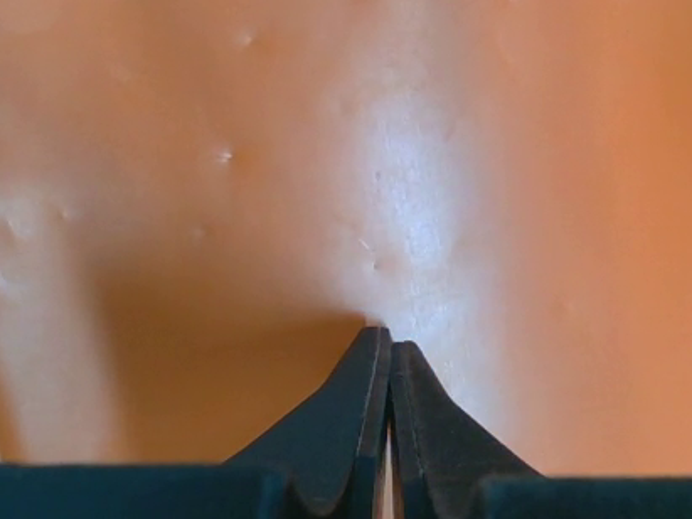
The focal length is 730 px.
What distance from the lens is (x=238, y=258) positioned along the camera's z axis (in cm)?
14.2

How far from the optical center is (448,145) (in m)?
0.15

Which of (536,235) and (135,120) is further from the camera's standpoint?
(536,235)

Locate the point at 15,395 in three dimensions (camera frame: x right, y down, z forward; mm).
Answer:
(-59, 24, 133)

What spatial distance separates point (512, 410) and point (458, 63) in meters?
0.08

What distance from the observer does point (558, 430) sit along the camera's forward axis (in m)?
0.17

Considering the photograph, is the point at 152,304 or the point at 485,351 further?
the point at 485,351

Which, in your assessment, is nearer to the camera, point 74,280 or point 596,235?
point 74,280

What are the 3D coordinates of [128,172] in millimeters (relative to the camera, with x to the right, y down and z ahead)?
(-40, -16, 136)

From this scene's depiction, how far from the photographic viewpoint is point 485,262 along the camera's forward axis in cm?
15.6

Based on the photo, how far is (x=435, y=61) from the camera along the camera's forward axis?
0.489 feet

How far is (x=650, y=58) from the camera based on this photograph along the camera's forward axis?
0.16 m

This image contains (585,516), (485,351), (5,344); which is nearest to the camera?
(585,516)

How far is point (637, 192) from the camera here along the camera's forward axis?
6.48 inches

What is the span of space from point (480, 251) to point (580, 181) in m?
0.03

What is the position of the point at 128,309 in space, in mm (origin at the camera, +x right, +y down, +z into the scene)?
(-40, 9, 137)

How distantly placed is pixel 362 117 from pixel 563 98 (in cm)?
4.6

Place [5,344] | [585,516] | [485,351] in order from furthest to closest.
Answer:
[485,351], [5,344], [585,516]

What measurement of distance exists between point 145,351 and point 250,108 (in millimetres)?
50

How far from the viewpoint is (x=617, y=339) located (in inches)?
6.60

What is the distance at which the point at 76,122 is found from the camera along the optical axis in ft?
0.43

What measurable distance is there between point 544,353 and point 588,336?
1.2cm

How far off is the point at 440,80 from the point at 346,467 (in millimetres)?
95
